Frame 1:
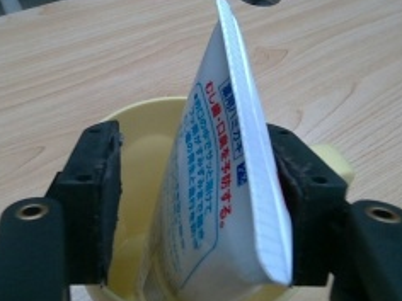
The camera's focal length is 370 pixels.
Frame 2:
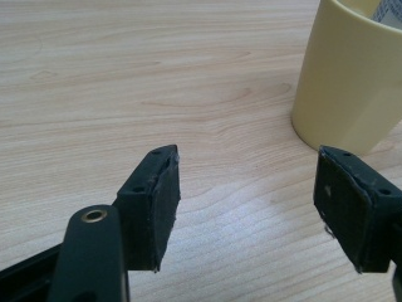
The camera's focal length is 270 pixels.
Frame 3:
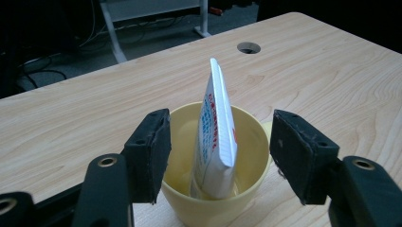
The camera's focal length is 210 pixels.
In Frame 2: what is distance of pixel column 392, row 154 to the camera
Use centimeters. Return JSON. {"estimate_cm": 20.7}
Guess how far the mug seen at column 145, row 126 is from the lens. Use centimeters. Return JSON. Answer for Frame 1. {"estimate_cm": 15.3}
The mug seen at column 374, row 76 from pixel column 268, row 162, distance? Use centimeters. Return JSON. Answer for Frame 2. {"estimate_cm": 8.8}
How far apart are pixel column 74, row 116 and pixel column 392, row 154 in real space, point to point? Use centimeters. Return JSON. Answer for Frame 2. {"estimate_cm": 25.4}
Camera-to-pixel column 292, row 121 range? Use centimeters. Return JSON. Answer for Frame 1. {"estimate_cm": 29.0}
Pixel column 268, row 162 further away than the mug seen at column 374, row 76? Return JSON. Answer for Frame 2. {"estimate": true}
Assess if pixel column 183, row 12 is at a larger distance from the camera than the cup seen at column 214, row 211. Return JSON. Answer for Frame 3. {"estimate": true}
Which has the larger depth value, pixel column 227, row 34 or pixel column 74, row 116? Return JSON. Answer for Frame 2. {"estimate": "pixel column 227, row 34"}
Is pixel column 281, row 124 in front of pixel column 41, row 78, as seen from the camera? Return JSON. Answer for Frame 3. {"estimate": true}
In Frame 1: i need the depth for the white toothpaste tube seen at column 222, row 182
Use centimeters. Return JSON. {"estimate_cm": 5.9}
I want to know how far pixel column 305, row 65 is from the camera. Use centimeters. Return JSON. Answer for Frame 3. {"estimate_cm": 38.9}
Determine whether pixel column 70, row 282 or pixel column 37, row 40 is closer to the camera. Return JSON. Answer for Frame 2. {"estimate": "pixel column 70, row 282"}
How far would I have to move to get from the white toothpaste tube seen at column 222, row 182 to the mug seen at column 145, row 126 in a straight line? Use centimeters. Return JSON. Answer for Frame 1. {"estimate_cm": 9.9}
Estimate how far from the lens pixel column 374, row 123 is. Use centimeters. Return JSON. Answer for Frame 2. {"estimate_cm": 17.2}
